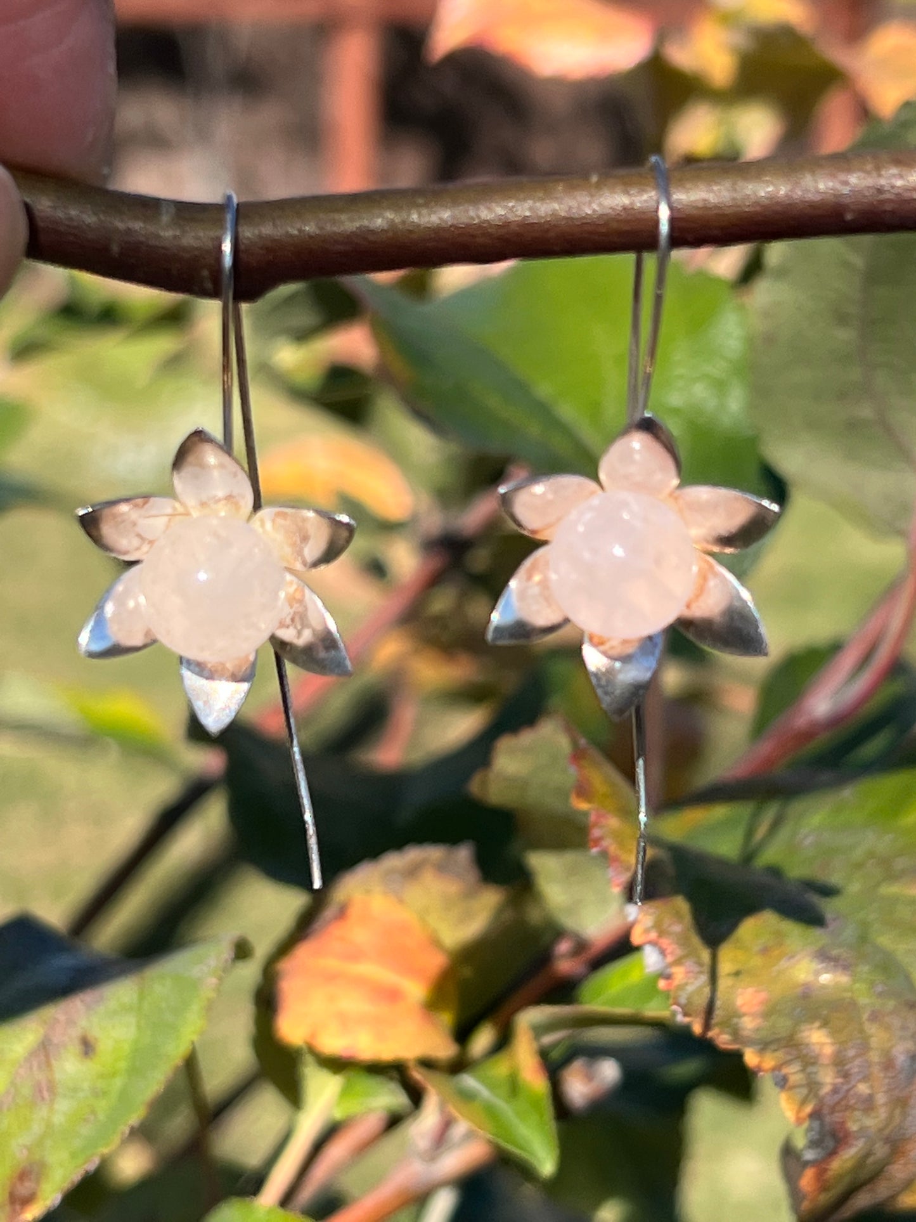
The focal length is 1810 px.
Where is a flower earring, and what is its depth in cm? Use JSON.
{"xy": [634, 548], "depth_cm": 9.9}
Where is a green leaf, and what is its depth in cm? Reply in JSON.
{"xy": [575, 363], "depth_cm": 13.1}
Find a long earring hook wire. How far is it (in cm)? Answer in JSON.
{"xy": [632, 413], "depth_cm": 10.3}
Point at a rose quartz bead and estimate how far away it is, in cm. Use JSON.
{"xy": [622, 565], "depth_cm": 9.9}
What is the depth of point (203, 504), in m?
0.102
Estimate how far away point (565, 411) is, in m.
0.129
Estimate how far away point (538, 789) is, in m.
0.109
